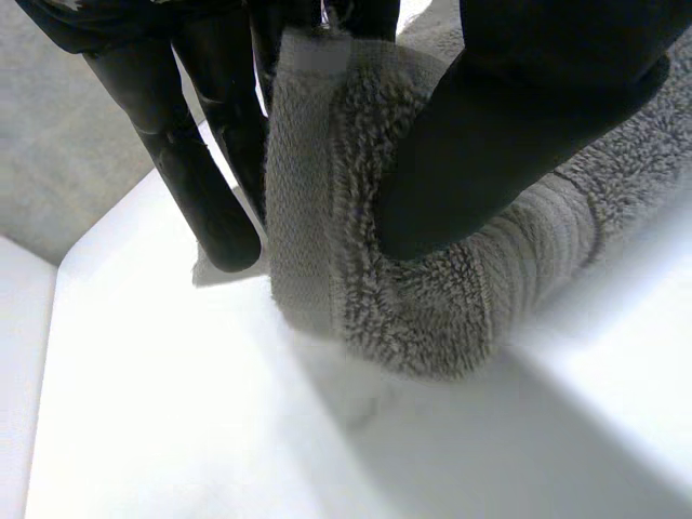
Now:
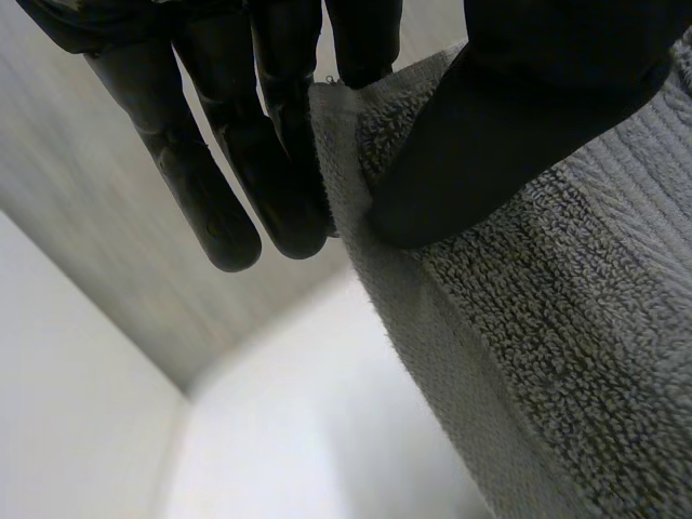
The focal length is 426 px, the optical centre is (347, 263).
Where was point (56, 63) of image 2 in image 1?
out of view
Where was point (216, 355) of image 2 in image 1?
[81, 228]
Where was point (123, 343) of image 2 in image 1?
out of view
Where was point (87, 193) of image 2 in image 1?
out of view
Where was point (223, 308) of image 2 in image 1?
[75, 179]
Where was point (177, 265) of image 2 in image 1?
[6, 136]
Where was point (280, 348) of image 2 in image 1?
[142, 208]
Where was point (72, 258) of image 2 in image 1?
out of view
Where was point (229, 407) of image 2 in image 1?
[100, 266]
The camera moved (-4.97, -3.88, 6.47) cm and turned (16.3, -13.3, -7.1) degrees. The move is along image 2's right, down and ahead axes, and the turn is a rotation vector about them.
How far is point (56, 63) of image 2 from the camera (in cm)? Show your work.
Match in image 1: out of view, so can't triangulate
Depth ≈ 50.4 cm
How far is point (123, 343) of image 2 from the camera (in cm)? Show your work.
Match in image 1: out of view, so can't triangulate
Depth ≈ 56.8 cm
